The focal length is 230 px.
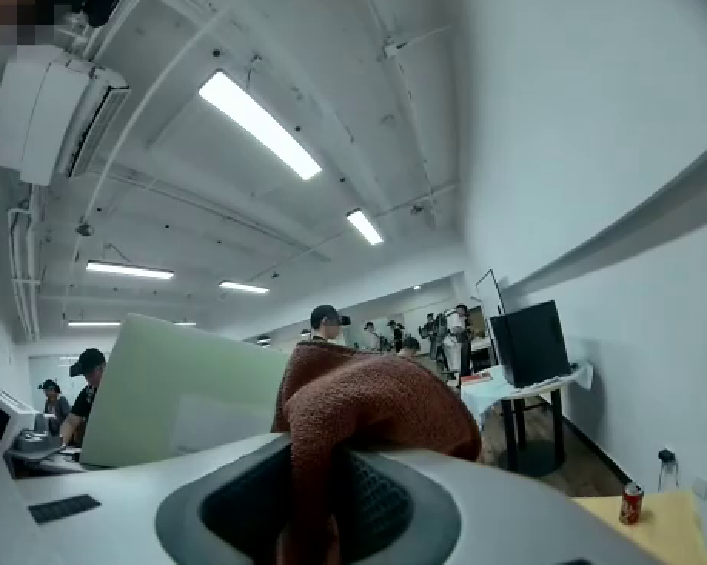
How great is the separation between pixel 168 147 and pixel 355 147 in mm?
2005

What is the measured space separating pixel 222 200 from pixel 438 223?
3790mm

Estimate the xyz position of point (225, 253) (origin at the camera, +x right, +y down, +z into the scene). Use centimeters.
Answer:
(-247.2, -63.4, 415.3)

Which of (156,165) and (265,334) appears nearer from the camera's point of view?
(156,165)

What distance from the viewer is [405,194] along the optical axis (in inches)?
145.22

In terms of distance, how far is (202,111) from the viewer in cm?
161.1

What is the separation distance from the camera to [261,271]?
4745 mm

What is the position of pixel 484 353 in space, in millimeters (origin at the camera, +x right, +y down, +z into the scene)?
(2581, 1295, 4201)

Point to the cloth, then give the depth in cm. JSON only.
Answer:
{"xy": [358, 404], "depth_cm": 8.6}

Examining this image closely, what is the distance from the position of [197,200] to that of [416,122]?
2688 mm

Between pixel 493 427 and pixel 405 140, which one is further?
pixel 405 140

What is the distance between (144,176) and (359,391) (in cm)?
318.9

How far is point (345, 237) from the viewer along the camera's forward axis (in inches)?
179.29

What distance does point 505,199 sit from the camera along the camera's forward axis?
7.186ft

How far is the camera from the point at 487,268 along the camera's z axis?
351.5 centimetres

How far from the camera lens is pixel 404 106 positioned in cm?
217.9

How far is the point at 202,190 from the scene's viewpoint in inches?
97.99

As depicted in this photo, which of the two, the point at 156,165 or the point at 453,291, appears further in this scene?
the point at 453,291
